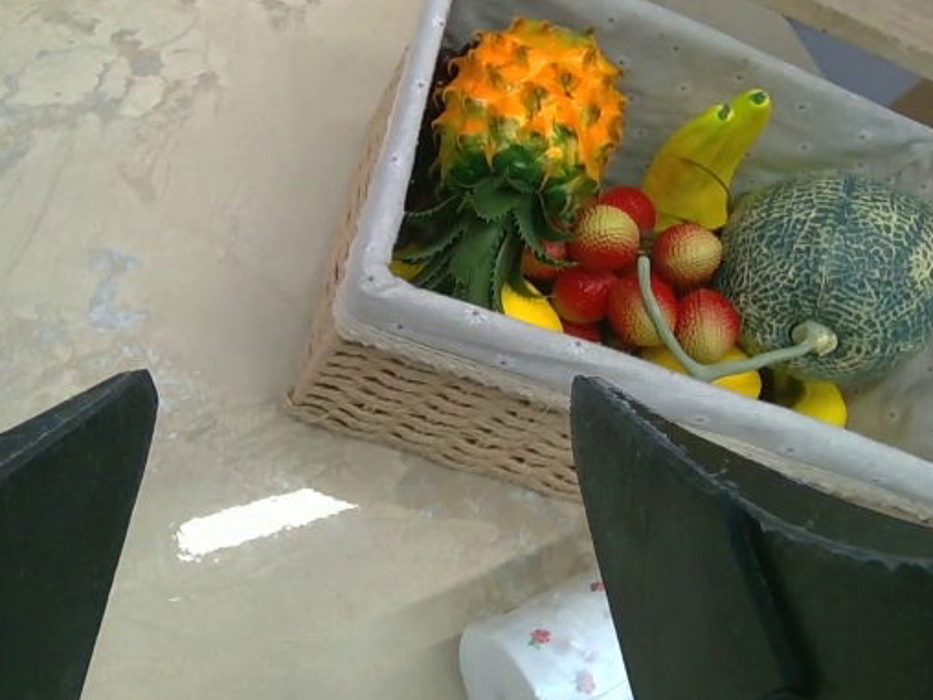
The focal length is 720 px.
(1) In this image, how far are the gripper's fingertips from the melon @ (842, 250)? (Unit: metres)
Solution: 0.312
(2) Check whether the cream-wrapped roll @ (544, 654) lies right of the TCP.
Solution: yep
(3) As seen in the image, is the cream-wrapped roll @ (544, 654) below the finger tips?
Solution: yep
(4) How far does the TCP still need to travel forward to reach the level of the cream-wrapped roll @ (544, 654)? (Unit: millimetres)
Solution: 7
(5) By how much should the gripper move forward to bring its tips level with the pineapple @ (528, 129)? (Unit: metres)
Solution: 0.201
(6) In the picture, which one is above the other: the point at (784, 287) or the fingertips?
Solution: the point at (784, 287)
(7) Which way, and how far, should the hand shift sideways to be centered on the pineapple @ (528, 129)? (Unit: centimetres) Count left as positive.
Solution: -7.2
